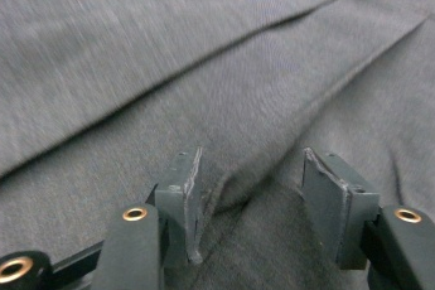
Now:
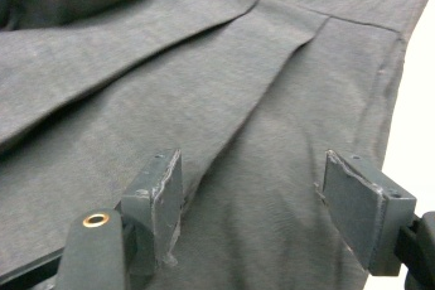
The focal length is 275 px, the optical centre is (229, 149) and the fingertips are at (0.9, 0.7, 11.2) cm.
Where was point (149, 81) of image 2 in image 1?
[228, 67]
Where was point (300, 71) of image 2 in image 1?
[388, 75]
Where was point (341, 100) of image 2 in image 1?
[432, 116]
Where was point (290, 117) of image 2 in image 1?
[373, 127]
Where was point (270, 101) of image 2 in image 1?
[353, 105]
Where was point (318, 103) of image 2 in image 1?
[404, 115]
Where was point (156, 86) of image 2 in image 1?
[234, 73]
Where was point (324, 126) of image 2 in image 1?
[413, 144]
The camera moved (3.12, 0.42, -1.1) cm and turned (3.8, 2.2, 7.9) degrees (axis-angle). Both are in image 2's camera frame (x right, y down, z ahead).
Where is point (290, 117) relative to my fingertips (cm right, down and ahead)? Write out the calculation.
Match in image 1: (373, 127)
Lens distortion: small
Without the rotation = (373, 127) rotated by (-3.8, -2.2, -7.9) degrees = (356, 127)
Parallax in x = 356 - 290 = 66 px
Pixels from centre = 356 - 229 = 127 px
Depth = (focal length * move right - pixels from centre * move ahead) / parallax = (275 * 3.12 - 127 * (-1.1)) / 66 = (858 - (-139.7)) / 66 = 997.7 / 66 = 15.1 cm
Right of the camera = (x - centre x) * depth / focal length = (290 - 229) * 15.1 / 275 = 3.3 cm
Down from the camera = (y - centre y) * depth / focal length = (117 - 149) * 15.1 / 275 = -1.8 cm
Offset = (right, down, depth) - fingertips = (3.3, -1.8, 15.1) - (0.9, 0.7, 11.2) = (2.4, -2.5, 3.9) cm
If I closed now, would that point be between the fingertips? no
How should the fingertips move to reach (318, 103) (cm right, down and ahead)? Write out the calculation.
Match in image 1: (404, 115)
Lens distortion: small
Without the rotation = (404, 115) rotated by (-3.8, -2.2, -7.9) degrees = (383, 112)
Parallax in x = 383 - 318 = 65 px
Pixels from centre = 383 - 229 = 154 px
Depth = (focal length * move right - pixels from centre * move ahead) / parallax = (275 * 3.12 - 154 * (-1.1)) / 65 = (858 - (-169.4)) / 65 = 1027.4 / 65 = 15.8 cm
Right of the camera = (x - centre x) * depth / focal length = (318 - 229) * 15.8 / 275 = 5.1 cm
Down from the camera = (y - centre y) * depth / focal length = (103 - 149) * 15.8 / 275 = -2.6 cm
Offset = (right, down, depth) - fingertips = (5.1, -2.6, 15.8) - (0.9, 0.7, 11.2) = (4.2, -3.3, 4.6) cm
If I closed now, would that point be between the fingertips? no
